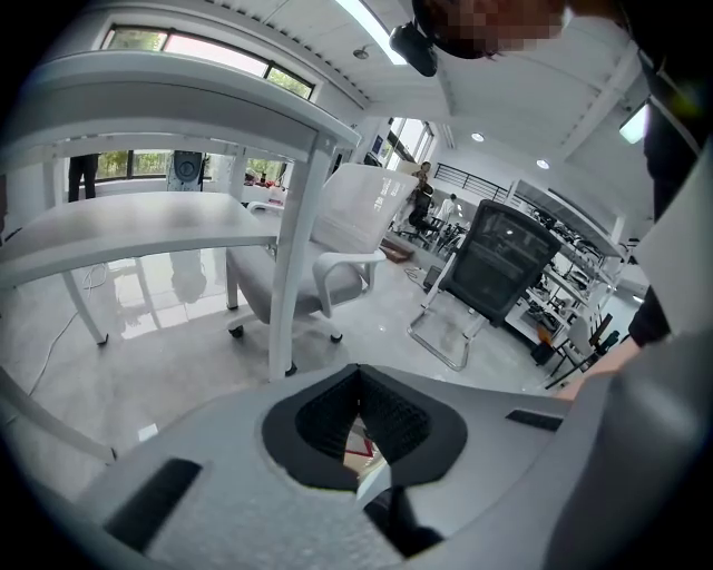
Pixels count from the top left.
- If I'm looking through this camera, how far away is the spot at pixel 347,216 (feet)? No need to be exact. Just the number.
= 2
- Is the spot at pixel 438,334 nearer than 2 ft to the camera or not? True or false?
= False
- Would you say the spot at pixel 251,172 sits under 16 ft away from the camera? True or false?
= True
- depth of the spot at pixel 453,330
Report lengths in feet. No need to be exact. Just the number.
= 5
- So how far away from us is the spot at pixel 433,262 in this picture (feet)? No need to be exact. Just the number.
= 9
